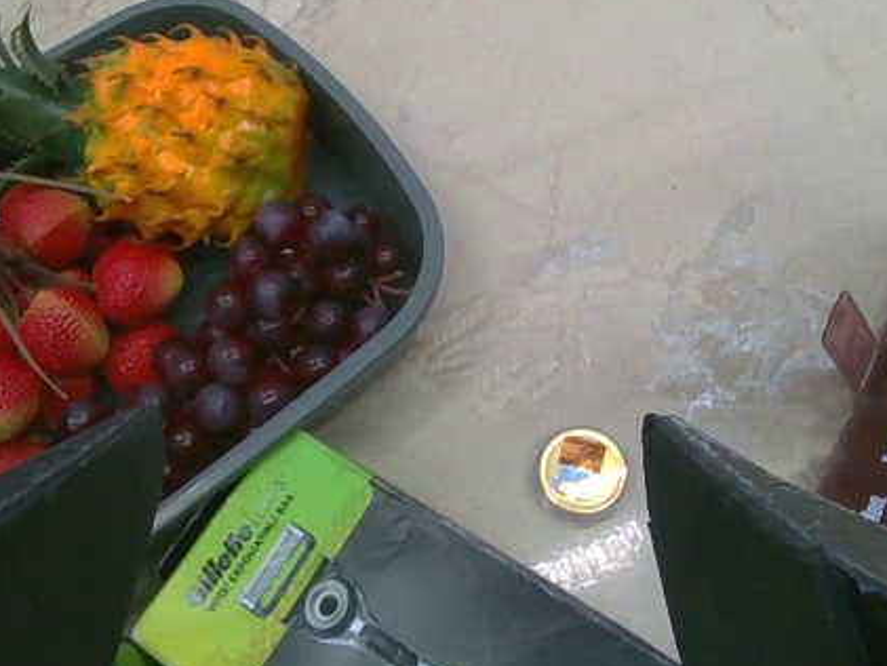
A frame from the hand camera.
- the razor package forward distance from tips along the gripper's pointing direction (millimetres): 15
